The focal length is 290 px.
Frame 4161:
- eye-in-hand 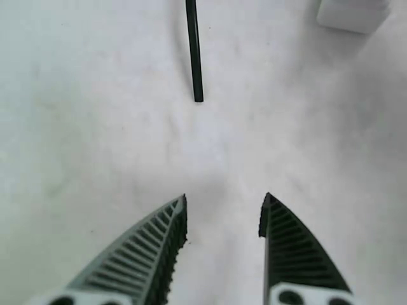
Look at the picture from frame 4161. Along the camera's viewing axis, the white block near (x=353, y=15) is 13.1 cm out.
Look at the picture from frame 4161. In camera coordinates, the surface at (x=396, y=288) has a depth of 13.5 cm.
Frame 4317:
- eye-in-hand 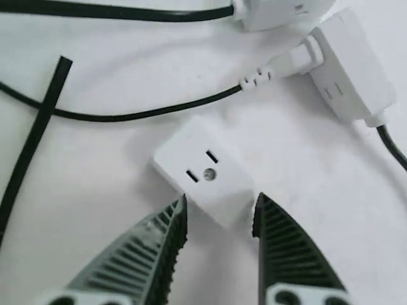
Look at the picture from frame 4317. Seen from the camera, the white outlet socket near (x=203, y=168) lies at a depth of 13.4 cm.
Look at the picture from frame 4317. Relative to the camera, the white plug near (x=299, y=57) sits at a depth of 14.7 cm.
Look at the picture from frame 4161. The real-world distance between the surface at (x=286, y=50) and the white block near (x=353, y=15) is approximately 3.2 cm.
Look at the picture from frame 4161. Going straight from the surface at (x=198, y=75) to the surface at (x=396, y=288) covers 14.1 cm.
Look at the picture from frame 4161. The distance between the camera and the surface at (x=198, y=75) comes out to 14.9 cm.
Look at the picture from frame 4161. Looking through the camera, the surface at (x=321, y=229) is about 14.2 cm away.
